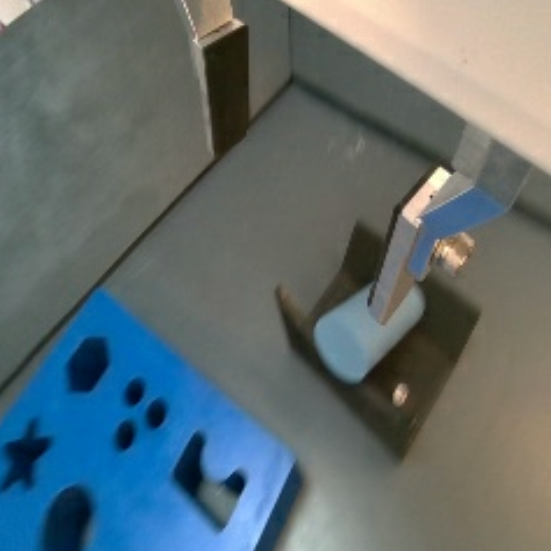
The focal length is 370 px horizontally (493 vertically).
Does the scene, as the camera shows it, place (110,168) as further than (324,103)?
No

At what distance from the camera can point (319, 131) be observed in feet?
1.501

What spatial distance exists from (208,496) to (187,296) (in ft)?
0.514

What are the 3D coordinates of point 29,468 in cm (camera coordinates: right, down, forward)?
(-19.8, 11.7, 28.8)

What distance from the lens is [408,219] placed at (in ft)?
0.338

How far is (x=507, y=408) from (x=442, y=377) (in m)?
0.050

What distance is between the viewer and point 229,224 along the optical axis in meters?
0.420

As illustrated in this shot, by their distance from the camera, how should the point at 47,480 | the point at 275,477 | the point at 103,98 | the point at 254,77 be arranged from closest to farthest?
the point at 275,477 < the point at 47,480 < the point at 103,98 < the point at 254,77

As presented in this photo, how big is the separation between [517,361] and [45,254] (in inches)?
18.23

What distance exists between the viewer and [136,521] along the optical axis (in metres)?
0.251

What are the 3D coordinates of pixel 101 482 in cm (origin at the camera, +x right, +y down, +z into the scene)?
(-13.0, 11.6, 26.7)

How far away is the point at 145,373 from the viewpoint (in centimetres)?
30.0

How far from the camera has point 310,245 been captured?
0.386 meters

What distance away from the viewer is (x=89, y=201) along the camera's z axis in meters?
0.406

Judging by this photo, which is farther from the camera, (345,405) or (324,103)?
(324,103)

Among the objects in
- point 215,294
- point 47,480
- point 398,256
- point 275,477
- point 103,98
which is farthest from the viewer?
point 103,98

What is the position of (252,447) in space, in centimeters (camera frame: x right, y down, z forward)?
(-1.7, 9.2, 25.8)

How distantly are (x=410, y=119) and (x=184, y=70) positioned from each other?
0.269 m

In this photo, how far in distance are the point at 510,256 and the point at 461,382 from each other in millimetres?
110

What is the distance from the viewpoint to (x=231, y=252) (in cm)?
40.2

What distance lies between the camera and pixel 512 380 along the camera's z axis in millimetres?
291

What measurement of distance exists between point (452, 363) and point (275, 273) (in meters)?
0.176

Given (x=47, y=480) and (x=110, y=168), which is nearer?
(x=47, y=480)
